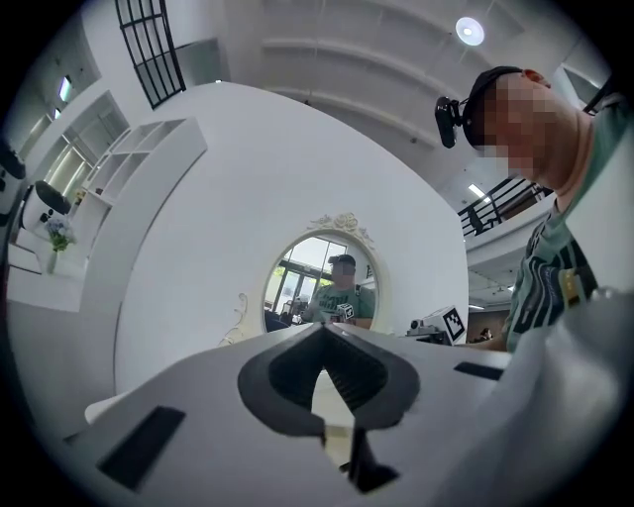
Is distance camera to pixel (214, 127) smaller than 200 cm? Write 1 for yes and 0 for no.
1
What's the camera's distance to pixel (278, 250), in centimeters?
56.9 cm
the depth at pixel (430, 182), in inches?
144.8 in
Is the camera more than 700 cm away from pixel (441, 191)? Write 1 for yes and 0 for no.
0
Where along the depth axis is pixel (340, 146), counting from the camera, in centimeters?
88.6 cm
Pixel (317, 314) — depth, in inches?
22.0 in
